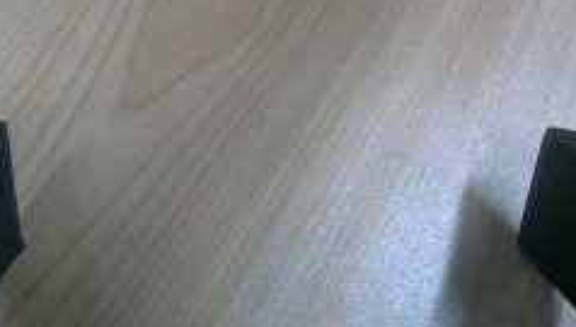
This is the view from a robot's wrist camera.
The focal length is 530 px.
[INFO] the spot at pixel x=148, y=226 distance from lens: 0.10 metres
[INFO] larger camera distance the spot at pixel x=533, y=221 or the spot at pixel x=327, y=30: the spot at pixel x=327, y=30
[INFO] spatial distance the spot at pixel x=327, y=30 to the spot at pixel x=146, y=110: 0.04 metres
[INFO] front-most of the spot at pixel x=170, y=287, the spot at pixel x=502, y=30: the spot at pixel x=170, y=287
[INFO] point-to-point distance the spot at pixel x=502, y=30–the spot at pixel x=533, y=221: 0.05 metres
